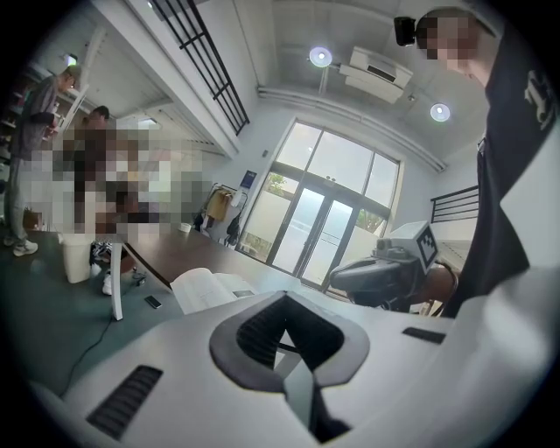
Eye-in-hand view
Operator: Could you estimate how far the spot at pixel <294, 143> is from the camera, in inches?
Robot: 139.4in.
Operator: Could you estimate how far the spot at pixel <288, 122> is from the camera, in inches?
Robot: 129.3in.
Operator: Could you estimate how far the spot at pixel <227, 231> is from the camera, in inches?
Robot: 109.4in.
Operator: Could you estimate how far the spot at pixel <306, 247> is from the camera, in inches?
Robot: 129.3in.
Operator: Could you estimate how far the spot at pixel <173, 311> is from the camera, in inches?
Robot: 35.4in.
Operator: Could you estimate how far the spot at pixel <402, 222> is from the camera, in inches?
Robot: 108.9in.
